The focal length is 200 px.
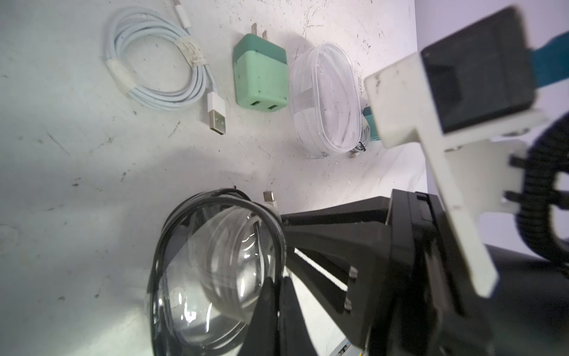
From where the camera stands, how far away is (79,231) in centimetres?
10.3

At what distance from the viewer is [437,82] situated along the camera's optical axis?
70 millimetres

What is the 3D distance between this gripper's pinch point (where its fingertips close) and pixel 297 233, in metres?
0.04

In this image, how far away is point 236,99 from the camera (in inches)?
6.60

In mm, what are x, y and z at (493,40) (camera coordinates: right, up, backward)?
(66, 39, -62)

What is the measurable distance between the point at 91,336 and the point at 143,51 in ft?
0.50

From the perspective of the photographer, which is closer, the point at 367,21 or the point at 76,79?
the point at 76,79

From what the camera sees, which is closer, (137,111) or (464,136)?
(464,136)

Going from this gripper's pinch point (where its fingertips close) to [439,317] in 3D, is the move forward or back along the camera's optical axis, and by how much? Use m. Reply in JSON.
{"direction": "back", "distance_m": 0.029}

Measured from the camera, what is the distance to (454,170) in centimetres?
7.6

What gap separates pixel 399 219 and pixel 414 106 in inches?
2.27

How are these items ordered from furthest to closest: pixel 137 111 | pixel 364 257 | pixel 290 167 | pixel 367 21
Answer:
1. pixel 367 21
2. pixel 290 167
3. pixel 137 111
4. pixel 364 257

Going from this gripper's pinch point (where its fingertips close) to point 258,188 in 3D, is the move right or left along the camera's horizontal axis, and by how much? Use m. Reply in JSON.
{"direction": "left", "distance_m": 0.019}

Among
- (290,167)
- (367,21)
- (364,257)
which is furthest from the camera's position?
(367,21)

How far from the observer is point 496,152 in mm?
82

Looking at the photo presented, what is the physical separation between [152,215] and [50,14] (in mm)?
108

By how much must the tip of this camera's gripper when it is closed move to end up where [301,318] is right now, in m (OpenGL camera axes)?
(0.008, 0.004, 0.025)

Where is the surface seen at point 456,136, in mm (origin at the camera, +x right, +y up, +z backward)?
(63, 13, -71)

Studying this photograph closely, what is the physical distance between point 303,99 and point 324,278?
14.4 cm

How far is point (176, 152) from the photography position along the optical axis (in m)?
0.14

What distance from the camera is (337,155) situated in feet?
0.86

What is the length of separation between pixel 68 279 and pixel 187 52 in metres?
0.14

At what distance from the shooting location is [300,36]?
22.7 centimetres

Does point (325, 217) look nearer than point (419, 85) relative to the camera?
No

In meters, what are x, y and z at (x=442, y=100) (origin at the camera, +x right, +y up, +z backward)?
(0.057, 0.025, -0.071)

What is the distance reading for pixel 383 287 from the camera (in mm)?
92

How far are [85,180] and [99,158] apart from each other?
1.2 cm
